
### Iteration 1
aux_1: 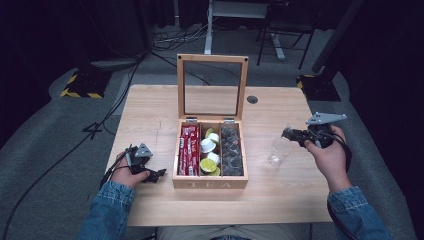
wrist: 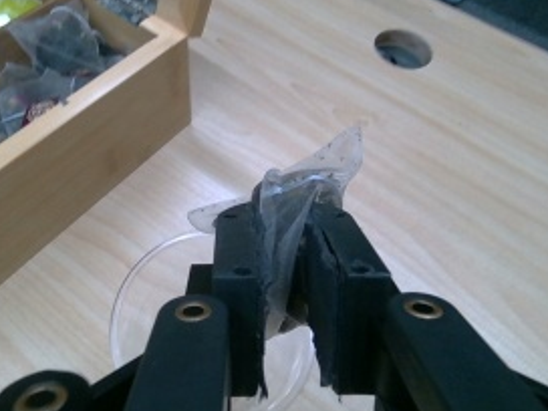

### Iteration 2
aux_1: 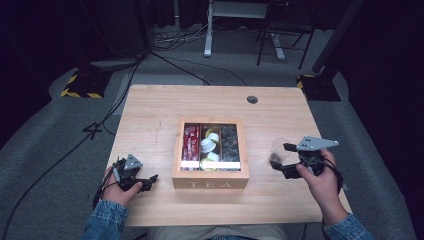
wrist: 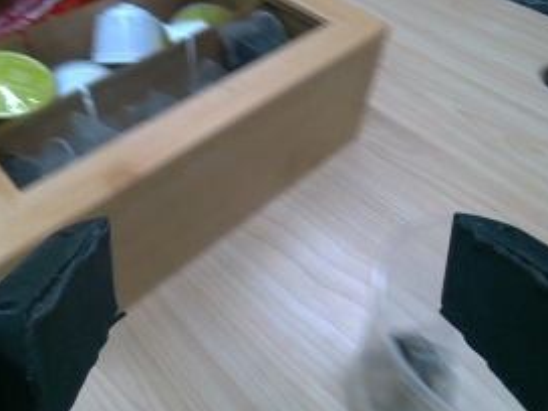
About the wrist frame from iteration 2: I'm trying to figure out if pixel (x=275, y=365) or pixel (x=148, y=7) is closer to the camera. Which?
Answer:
pixel (x=275, y=365)
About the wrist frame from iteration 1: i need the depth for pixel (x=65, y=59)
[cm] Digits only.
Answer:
23.8
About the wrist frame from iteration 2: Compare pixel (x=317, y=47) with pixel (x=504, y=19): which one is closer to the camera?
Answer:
pixel (x=317, y=47)
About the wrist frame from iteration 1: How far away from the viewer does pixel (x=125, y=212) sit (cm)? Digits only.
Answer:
26.6
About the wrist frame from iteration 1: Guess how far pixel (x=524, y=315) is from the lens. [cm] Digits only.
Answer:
26.8
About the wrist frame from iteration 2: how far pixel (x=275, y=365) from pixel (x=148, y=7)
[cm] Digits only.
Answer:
24.3
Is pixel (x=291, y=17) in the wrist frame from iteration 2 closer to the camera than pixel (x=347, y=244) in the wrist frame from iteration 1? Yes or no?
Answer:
no
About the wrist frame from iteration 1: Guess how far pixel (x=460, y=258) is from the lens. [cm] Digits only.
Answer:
28.3
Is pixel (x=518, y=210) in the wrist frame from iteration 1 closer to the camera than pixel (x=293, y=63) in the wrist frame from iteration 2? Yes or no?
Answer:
no
